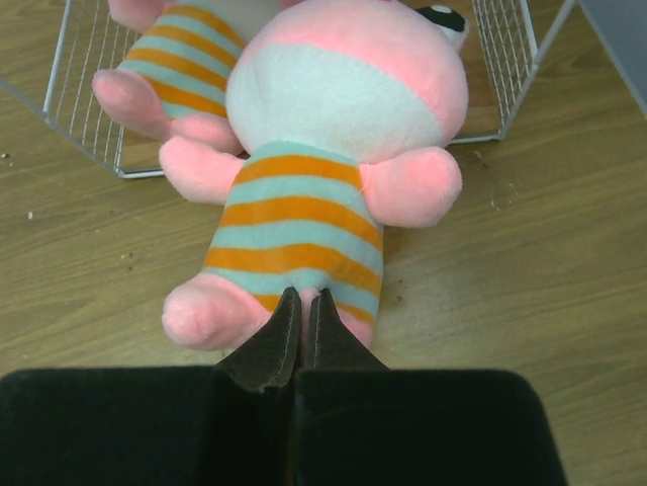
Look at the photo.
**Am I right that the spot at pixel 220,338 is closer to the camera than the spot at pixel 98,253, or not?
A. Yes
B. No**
A

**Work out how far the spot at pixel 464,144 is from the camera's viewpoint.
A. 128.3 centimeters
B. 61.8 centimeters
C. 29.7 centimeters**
C

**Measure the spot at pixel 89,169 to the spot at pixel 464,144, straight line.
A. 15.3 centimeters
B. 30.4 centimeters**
B

